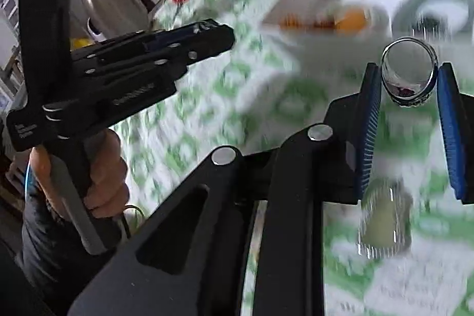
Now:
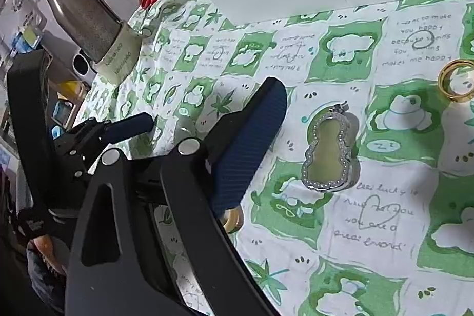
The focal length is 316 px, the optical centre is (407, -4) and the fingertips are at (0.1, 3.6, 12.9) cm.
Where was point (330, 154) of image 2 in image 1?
[383, 222]
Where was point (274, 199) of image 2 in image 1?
[326, 254]
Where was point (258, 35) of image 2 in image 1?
[309, 83]
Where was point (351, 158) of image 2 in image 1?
[403, 232]
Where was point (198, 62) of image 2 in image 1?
[240, 94]
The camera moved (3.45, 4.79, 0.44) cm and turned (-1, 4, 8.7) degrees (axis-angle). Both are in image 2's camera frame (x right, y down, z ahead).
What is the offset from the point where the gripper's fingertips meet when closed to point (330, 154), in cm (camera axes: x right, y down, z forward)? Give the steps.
Same point in image 1: (383, 222)
Lens distortion: too large to triangulate
Depth by eye ≈ 14.1 cm
Right of the camera ≈ -3.9 cm
Down from the camera ≈ 8.0 cm
From the fingertips = (right, down, depth) - fingertips = (-3.9, 8.0, 14.1) - (0.1, 3.6, 12.9) = (-4.0, 4.4, 1.2) cm
Is that point where the fingertips would close? no
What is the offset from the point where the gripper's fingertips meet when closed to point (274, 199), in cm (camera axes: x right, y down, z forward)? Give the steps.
Same point in image 1: (326, 254)
Lens distortion: too large to triangulate
Depth by eye ≈ 12.8 cm
Right of the camera ≈ -6.9 cm
Down from the camera ≈ 10.6 cm
From the fingertips = (right, down, depth) - fingertips = (-6.9, 10.6, 12.8) - (0.1, 3.6, 12.9) = (-7.0, 7.0, -0.1) cm
Is that point where the fingertips would close? no
